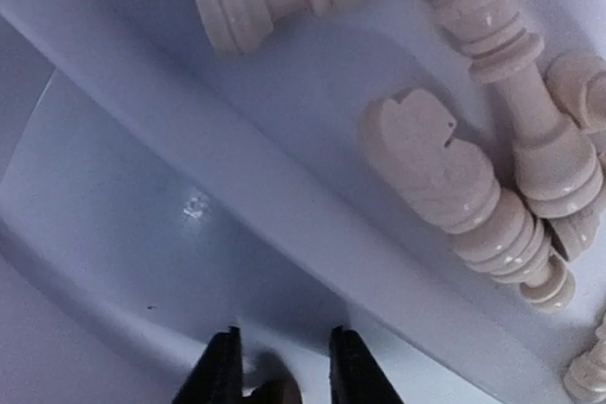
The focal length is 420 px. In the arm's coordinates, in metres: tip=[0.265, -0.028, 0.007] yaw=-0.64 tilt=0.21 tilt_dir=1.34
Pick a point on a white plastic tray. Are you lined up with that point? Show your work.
White plastic tray: at (117, 176)
Where the gripper would land: (285, 348)
Offset right in the image ≈ -0.036 m
Offset up in the image ≈ 0.045 m
Image right, in the arm's axes = (cos(yaw), sin(yaw)) = (cos(-0.64), sin(-0.64)) = (0.802, -0.597)
Image up, in the arm's axes = (-sin(yaw), cos(yaw)) = (0.597, 0.802)
Move = offset right × image right + offset up × image up = -0.036 × (0.802, -0.597) + 0.045 × (0.597, 0.802) = (-0.002, 0.058) m
New position = tip + move = (0.265, -0.028) + (-0.002, 0.058) = (0.263, 0.030) m
Length of the move = √((-0.002)² + 0.058²) = 0.058 m
Lined up (within 0.02 m)? 0.058 ≥ 0.02, so no
